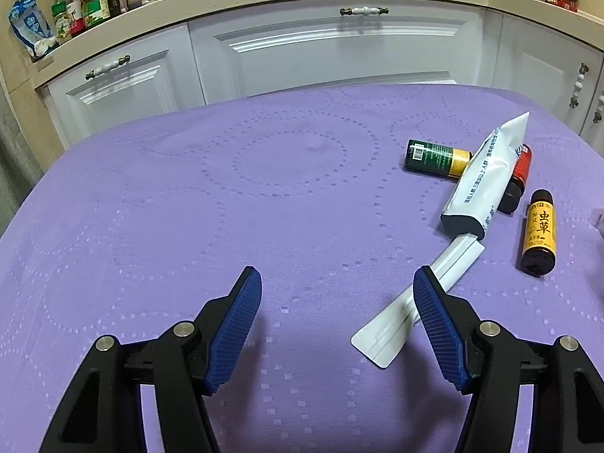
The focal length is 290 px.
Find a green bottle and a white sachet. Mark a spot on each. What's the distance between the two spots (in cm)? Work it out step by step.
Green bottle: at (436, 158), depth ≈ 21.8 cm
White sachet: at (478, 187), depth ≈ 17.1 cm
Difference in the image plane ≈ 2.8 cm
Depth difference = 21.8 - 17.1 = 4.7 cm
Total distance = sqrt(difference in the image plane^2 + depth difference^2) = sqrt(2.8^2 + 4.7^2) = 5.5 cm
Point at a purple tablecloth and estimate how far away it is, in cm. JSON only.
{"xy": [195, 225], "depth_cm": 19.5}
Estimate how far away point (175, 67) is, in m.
0.512
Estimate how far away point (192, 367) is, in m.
0.061
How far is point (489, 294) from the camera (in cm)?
14.8
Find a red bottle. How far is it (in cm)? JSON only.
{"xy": [520, 168], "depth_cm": 19.9}
